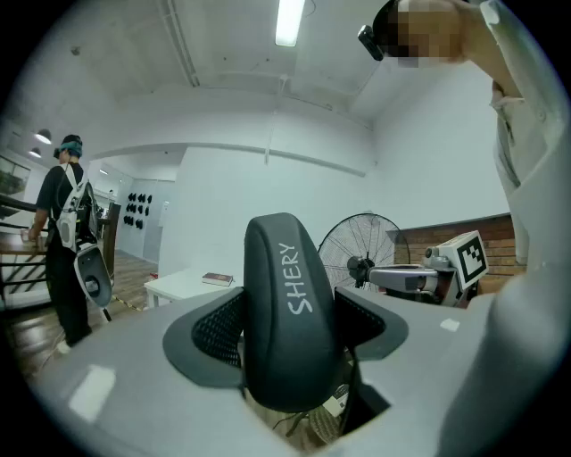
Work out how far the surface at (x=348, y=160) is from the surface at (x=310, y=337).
180.7 cm
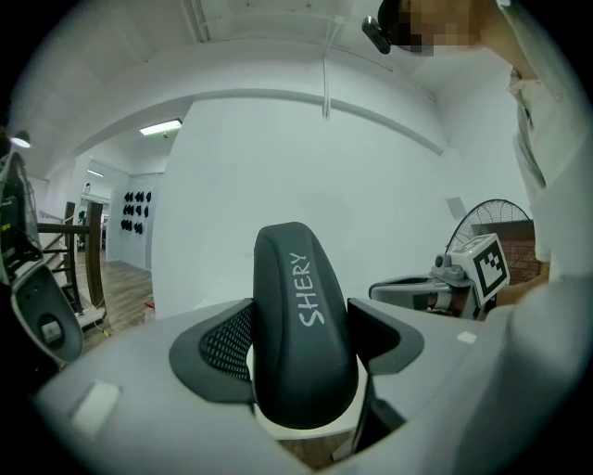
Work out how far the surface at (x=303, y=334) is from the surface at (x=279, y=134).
95.1 cm
